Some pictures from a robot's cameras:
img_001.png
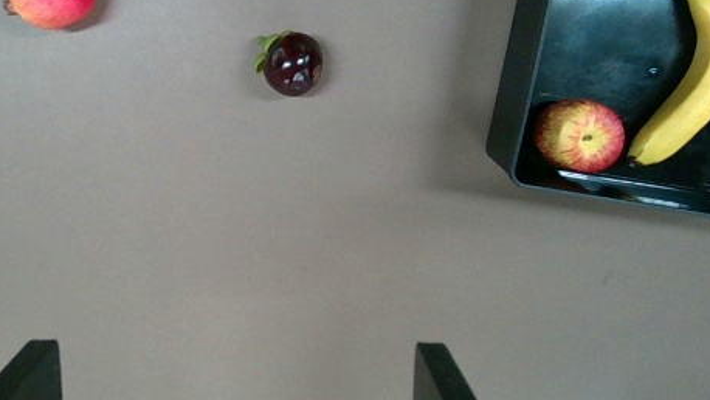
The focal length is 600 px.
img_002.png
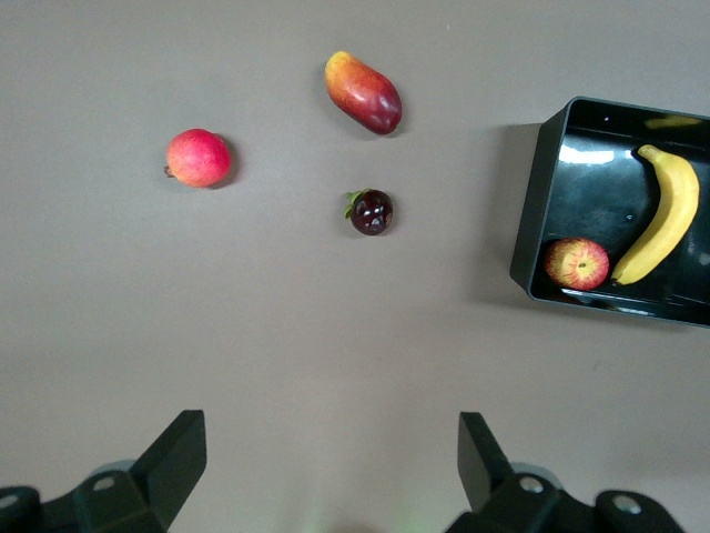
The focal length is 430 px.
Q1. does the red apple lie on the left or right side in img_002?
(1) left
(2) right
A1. 2

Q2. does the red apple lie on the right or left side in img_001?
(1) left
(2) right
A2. 2

